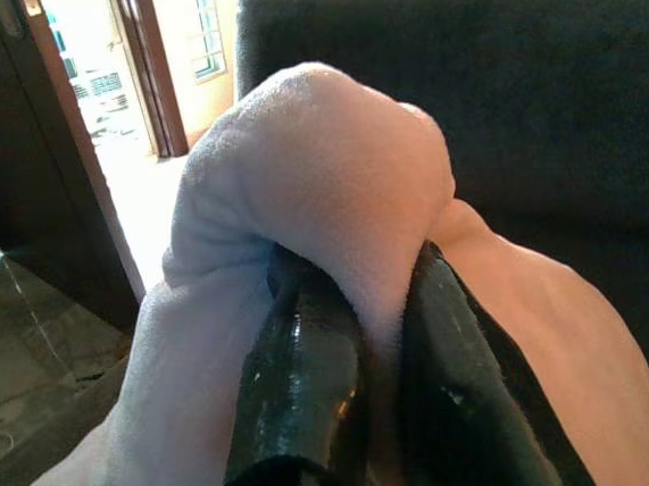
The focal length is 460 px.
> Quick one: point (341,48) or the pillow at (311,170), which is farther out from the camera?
point (341,48)
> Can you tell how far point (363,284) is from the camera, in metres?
approx. 0.069 metres
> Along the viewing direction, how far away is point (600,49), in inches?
approx. 12.7 inches
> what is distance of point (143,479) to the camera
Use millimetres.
approx. 91 millimetres
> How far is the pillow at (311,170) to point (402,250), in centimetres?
approx. 1.9 centimetres
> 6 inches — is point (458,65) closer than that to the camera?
no
